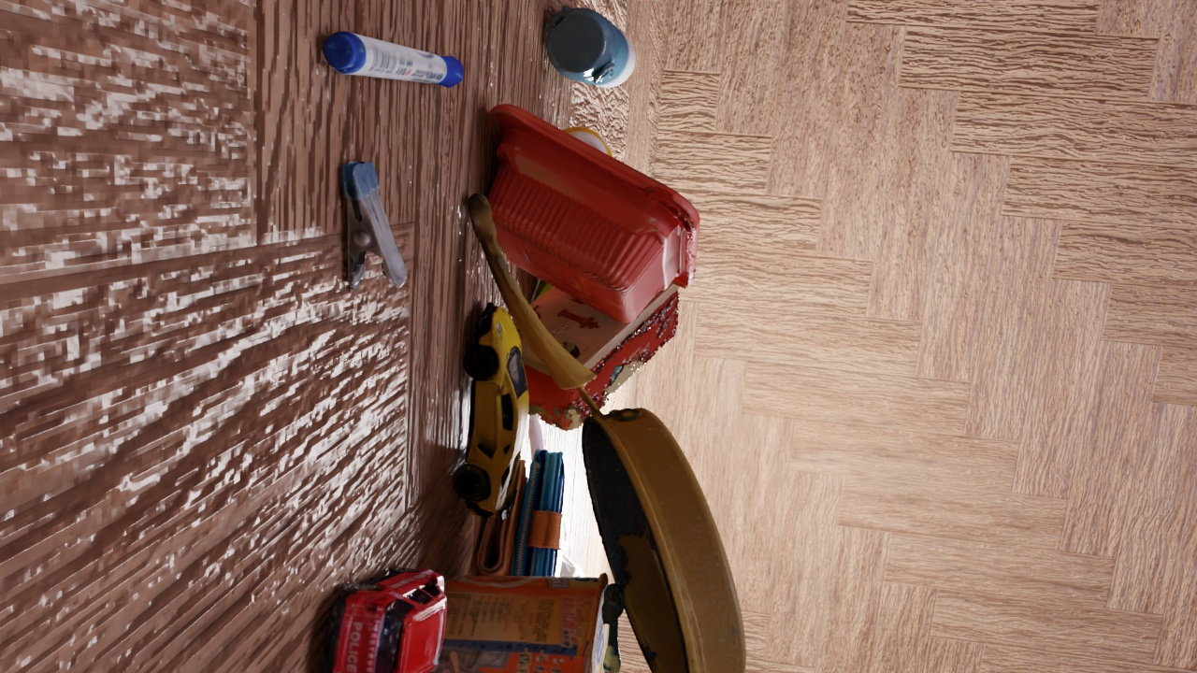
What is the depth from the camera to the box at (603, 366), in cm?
71.6
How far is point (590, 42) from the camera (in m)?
0.80
